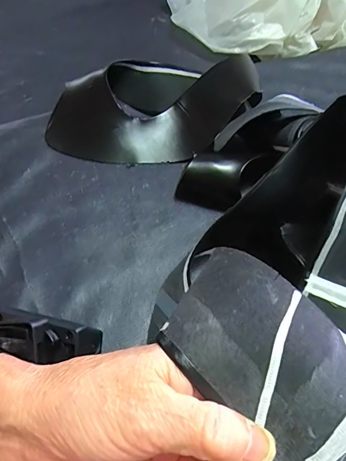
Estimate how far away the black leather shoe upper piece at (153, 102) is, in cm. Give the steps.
Endpoints: (54, 108), (261, 98)
True size ~ 24.9 cm
Apparent size = sqrt((261 - 54)**2 + (108 - 98)**2) = 207 px
Focal length ~ 360 px
Distance = focal length * true size / apparent size = 360 * 24.9 / 207 = 43.3 cm
